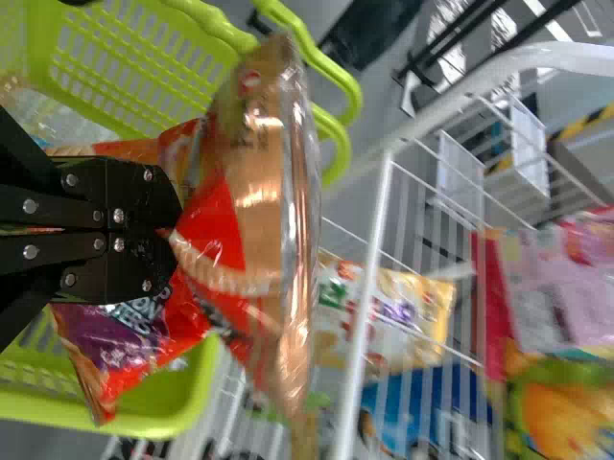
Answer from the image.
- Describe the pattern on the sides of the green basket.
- The basket's sides have a grid of small openings.
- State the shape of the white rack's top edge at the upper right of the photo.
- A curved bar
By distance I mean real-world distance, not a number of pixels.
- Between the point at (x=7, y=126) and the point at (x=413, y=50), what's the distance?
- 107.2 inches
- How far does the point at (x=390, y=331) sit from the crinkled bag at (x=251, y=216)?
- 17.5 inches
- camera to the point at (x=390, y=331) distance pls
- 20.9 inches
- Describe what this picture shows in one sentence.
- A black gripper holds a shiny orange and red snack-like package between a lime-green plastic basket and a white wire rack holding colorful packages.
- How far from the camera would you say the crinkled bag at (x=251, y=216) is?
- 5.3 inches
